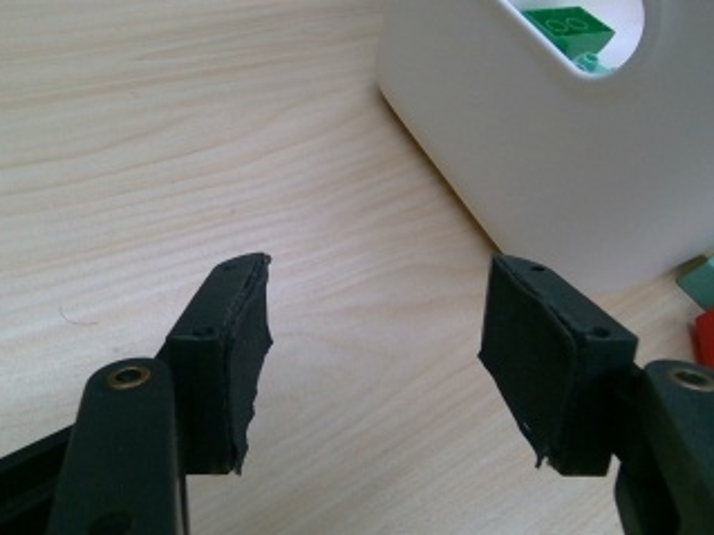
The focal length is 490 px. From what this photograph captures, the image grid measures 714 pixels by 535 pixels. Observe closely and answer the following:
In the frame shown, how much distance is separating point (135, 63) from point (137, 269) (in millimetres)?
121

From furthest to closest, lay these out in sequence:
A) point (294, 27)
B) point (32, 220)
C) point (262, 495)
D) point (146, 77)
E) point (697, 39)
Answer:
point (294, 27), point (146, 77), point (32, 220), point (262, 495), point (697, 39)

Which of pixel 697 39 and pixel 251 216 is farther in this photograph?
pixel 251 216

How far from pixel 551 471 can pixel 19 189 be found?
0.23 meters

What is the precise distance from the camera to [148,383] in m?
0.07

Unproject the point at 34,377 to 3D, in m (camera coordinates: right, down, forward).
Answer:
(-0.102, 0.035, 0.149)

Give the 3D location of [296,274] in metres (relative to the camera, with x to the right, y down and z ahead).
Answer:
(-0.024, 0.003, 0.190)

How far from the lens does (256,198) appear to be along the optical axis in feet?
0.68

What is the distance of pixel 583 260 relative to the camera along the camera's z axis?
0.18 metres

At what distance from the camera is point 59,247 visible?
17.4cm

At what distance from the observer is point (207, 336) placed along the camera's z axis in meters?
0.07

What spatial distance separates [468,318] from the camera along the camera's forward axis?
19.7 centimetres

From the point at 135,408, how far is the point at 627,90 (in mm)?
144

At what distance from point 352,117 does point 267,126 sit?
4.4cm

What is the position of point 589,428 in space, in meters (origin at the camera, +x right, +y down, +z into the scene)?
(0.037, 0.026, 0.078)

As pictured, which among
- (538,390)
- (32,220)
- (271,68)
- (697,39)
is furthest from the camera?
(271,68)

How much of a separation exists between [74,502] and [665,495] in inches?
2.84

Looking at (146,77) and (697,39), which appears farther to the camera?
(146,77)

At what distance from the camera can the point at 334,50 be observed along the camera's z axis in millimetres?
274

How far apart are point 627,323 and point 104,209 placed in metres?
0.22

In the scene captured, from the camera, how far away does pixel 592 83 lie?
0.469 ft

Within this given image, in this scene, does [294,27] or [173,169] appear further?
[294,27]

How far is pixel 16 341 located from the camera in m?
0.15
